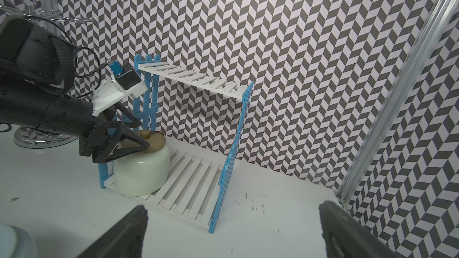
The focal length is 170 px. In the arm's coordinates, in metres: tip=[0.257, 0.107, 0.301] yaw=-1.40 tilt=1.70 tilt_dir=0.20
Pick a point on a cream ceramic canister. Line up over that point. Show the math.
Cream ceramic canister: at (142, 173)
Spot straight below the gripper: below the picture
Offset right in the picture ≈ -0.147 m
Offset up in the picture ≈ 0.249 m
Picture right, in the arm's axes = (cos(yaw), sin(yaw)) = (cos(-1.40), sin(-1.40)) = (0.170, -0.985)
Picture up, in the arm's axes = (-sin(yaw), cos(yaw)) = (0.985, 0.170)
Move = offset right × picture right + offset up × picture up = -0.147 × (0.170, -0.985) + 0.249 × (0.985, 0.170) = (0.220, 0.187) m
New position = tip + move = (0.257, 0.107) + (0.220, 0.187) = (0.477, 0.294) m
Distance to move = √(0.220² + 0.187²) = 0.289 m
Lined up to begin with (within 0.02 m)? 0.289 ≥ 0.02, so no
